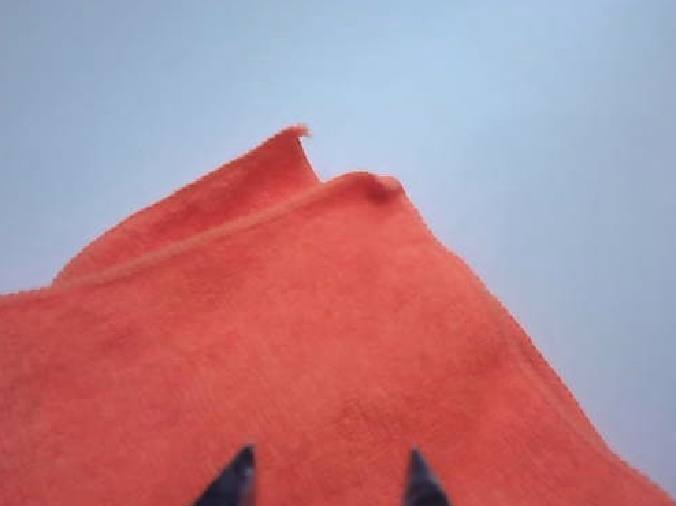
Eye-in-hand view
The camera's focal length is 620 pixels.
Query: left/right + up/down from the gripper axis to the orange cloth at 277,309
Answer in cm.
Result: 2.8 left, 4.0 down
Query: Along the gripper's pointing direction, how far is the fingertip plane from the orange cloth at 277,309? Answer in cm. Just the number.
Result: 9.5
